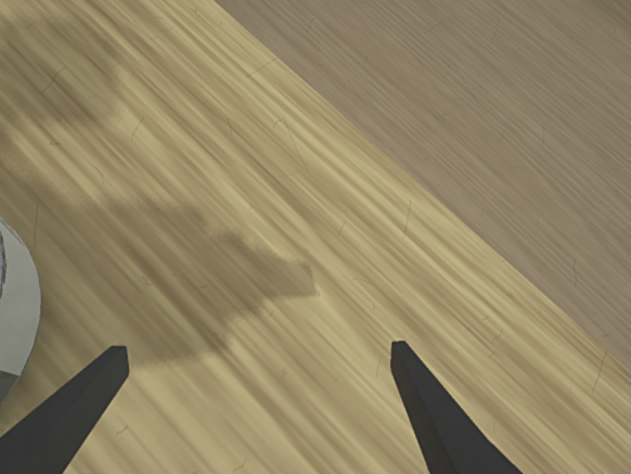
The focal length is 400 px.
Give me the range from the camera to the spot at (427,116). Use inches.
approx. 7.8 inches
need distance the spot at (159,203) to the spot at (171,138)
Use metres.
approx. 0.029 metres
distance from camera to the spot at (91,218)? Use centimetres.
approx. 13.1 centimetres
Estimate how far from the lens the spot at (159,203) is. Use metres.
approx. 0.140 metres
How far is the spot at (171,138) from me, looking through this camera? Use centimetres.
approx. 15.2 centimetres
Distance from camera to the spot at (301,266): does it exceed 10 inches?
nope
